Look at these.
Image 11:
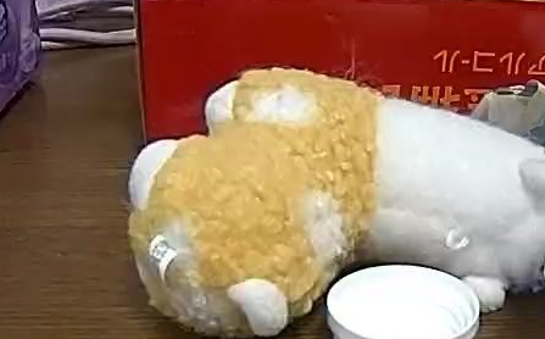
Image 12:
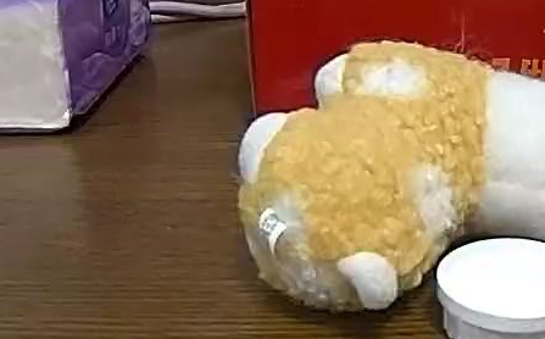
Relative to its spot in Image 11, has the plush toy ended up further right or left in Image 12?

Right

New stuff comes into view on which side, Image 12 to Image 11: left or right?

Right

